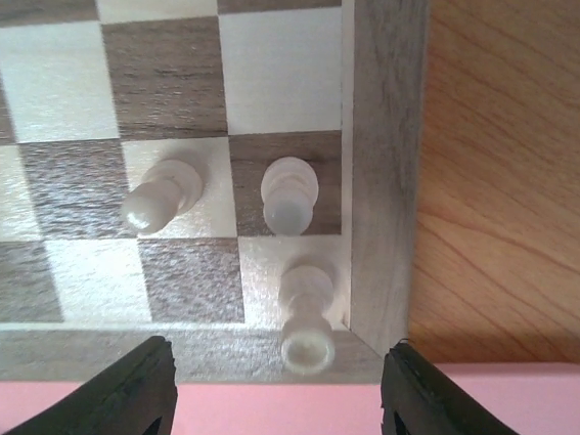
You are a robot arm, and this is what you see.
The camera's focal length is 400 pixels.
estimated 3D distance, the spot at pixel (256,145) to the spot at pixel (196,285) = 0.048 m
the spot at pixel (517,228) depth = 0.142 m
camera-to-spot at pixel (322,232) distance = 0.118 m
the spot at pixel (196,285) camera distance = 0.125 m
